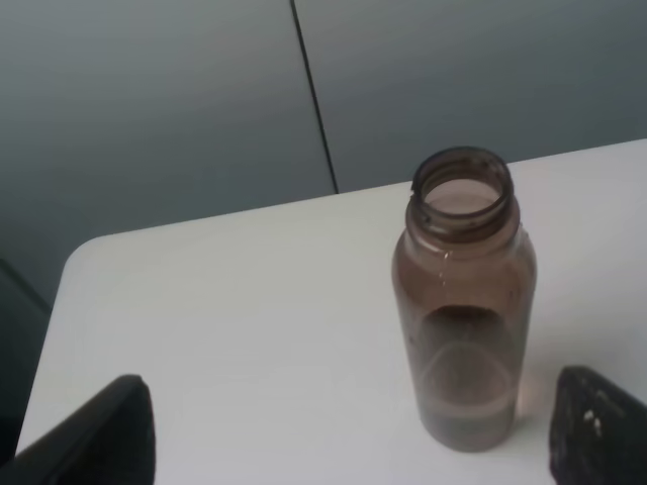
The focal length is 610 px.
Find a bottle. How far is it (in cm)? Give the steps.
Location: (465, 323)
Endpoints: (393, 287), (531, 309)
Apparent span = √((531 - 393)² + (309 - 287)²) = 140 px
Real span ≈ 6.3 cm
Depth = focal length × real span / apparent span = 610 × 6.3 / 140 = 27.4 cm
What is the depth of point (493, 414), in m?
0.341
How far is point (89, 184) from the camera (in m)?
0.673
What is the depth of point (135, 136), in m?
0.639
